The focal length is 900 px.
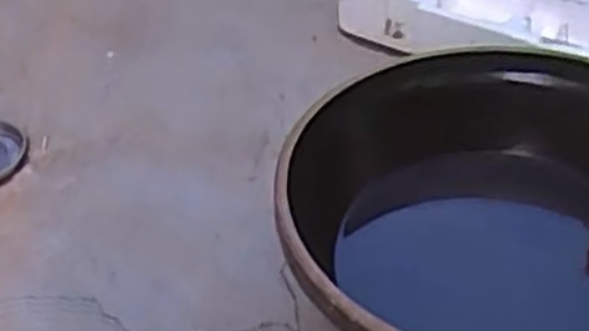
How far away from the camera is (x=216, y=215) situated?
1.099m

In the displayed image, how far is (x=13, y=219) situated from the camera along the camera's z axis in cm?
108.6

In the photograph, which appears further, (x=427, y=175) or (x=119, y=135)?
(x=119, y=135)

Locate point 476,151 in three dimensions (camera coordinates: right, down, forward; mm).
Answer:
(210, -16, 1079)

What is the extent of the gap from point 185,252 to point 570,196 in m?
0.449

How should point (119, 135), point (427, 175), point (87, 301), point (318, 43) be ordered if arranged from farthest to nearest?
point (318, 43) > point (119, 135) > point (427, 175) > point (87, 301)

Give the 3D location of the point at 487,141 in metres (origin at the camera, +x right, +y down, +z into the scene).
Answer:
(0.220, -0.028, 1.065)

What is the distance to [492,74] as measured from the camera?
104.6 centimetres

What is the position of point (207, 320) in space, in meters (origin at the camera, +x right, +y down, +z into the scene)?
(-0.093, 0.166, 0.971)

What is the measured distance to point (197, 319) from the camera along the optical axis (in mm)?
972

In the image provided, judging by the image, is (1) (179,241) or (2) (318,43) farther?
(2) (318,43)

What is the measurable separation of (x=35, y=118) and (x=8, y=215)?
0.819 feet

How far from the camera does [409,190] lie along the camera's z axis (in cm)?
113.7

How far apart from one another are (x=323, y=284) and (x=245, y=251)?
0.943 ft

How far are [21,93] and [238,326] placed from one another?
2.017 ft

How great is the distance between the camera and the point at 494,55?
104.1 centimetres

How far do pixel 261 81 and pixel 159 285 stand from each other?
0.457 meters

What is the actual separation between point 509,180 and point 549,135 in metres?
0.079

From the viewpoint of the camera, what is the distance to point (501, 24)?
1283mm

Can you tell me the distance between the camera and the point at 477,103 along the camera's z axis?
1.058 m

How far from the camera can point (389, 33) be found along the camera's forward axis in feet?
4.452

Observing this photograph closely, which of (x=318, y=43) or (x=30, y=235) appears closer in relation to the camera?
(x=30, y=235)

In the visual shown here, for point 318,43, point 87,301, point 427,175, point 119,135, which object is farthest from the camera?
point 318,43
